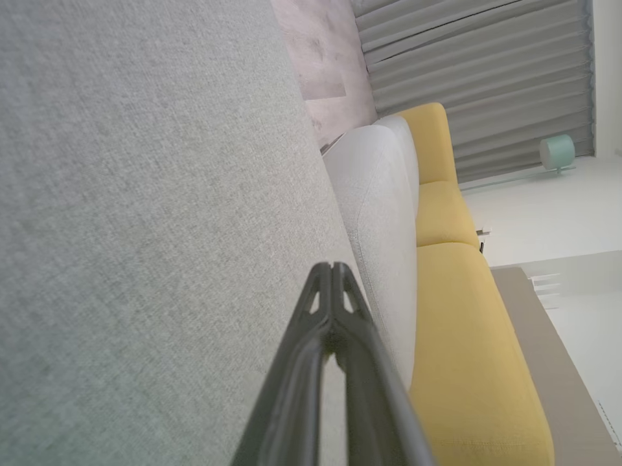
point (x=356, y=85)–point (x=118, y=447) distance (metres)	2.88
point (x=369, y=99) distance to camera (metres)	3.18
point (x=565, y=86) / point (x=303, y=246) distance (metres)	3.89
